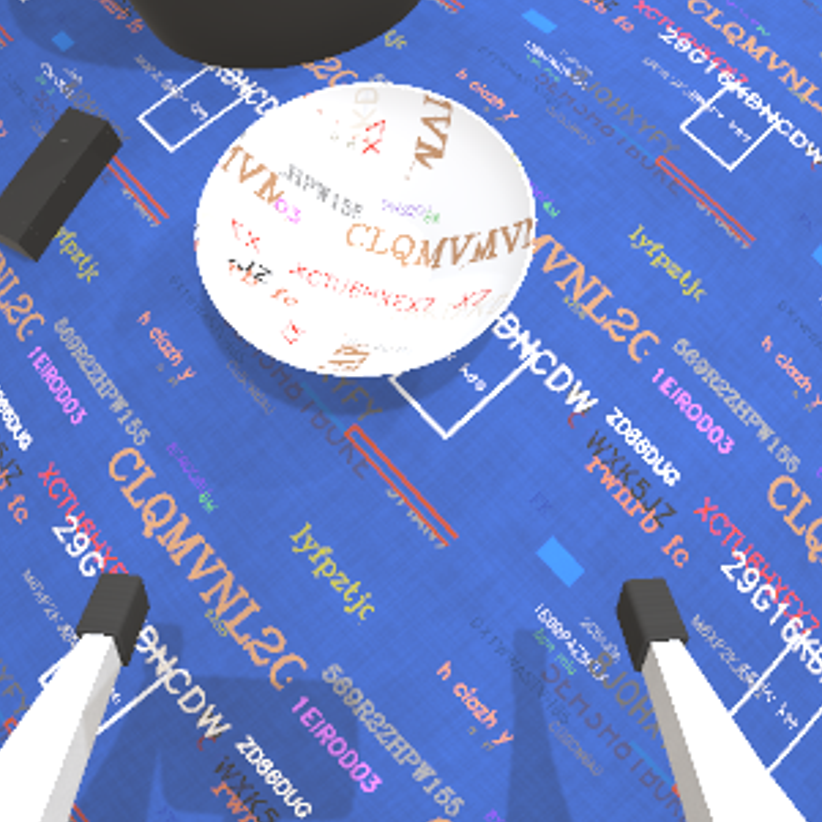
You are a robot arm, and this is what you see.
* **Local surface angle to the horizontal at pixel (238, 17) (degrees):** 81
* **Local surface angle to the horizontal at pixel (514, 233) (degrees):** 54
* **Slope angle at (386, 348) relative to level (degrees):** 48
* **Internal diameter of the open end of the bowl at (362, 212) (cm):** 12.3
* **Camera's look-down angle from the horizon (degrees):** 75
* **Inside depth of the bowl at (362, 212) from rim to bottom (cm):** 4.1
